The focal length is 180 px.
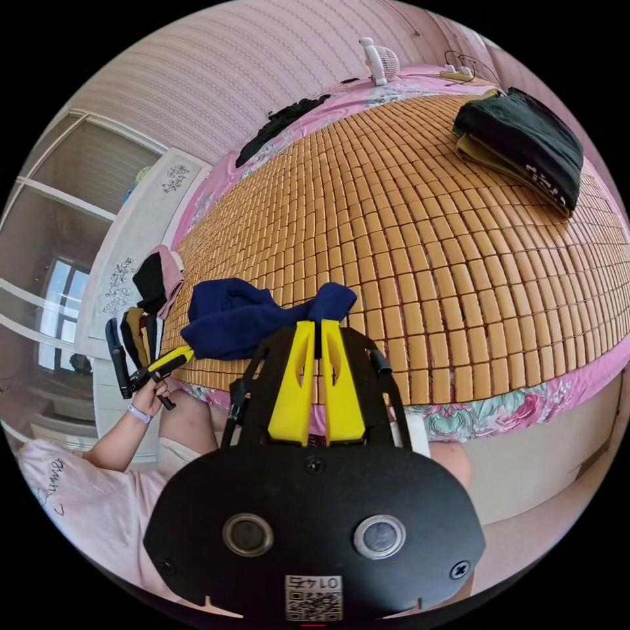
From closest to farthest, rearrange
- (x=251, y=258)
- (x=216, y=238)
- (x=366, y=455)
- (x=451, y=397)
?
1. (x=366, y=455)
2. (x=451, y=397)
3. (x=251, y=258)
4. (x=216, y=238)

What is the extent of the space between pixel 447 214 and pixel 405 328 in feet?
0.607

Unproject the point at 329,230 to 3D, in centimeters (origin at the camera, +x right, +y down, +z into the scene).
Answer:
(2.4, -16.5, 31.5)

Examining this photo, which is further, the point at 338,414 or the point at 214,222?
the point at 214,222

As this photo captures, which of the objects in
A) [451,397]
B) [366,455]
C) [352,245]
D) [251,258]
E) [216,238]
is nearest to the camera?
[366,455]

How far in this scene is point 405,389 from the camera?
0.645ft

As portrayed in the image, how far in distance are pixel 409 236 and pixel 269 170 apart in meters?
0.624

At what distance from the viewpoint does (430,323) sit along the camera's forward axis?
0.649 feet

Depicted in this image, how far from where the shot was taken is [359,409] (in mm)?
65

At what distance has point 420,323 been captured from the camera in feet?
0.671

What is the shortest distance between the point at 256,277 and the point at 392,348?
0.321 m

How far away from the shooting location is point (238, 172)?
29.73 inches

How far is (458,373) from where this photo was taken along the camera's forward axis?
0.168 metres

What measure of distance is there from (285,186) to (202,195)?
1.209m

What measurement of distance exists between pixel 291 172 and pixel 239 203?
257mm

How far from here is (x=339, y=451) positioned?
4.8cm

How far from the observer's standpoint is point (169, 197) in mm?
1039

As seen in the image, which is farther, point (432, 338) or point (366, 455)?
point (432, 338)

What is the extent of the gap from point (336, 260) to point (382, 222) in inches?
3.85

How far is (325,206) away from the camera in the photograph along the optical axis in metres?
0.340

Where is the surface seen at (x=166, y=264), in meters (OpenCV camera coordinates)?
(-0.727, -0.273, 0.700)

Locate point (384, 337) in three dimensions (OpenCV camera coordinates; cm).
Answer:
(8.7, 2.1, 22.4)

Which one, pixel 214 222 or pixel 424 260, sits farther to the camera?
pixel 214 222
